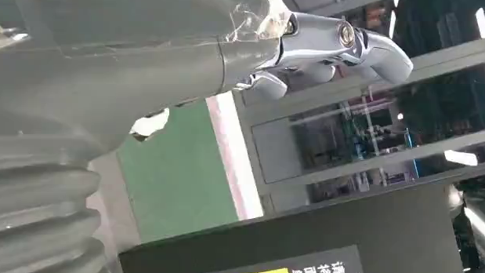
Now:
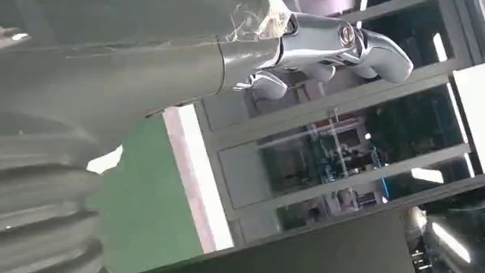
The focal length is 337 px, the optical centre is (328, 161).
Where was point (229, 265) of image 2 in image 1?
[269, 231]
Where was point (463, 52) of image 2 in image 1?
out of view
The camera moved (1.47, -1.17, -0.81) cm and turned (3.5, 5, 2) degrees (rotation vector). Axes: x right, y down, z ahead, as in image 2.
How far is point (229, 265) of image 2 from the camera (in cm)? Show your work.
Match in image 1: (269, 231)
Lens distortion: small
Without the rotation = (269, 231) rotated by (-3.5, -5, -2) degrees = (240, 257)
Parallax in x = 240 − 229 = 11 px
Pixels from centre = 240 − 328 = -88 px
Depth = (focal length × move right − pixels from centre × move ahead) ÷ parallax = (337 × 1.47 − (-88) × (-0.81)) ÷ 11 = (495.39 − 71.28) ÷ 11 = 424.11 ÷ 11 = 38.6 cm
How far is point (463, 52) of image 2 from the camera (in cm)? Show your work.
Match in image 1: out of view, so can't triangulate
Depth by eye ≈ 232.5 cm
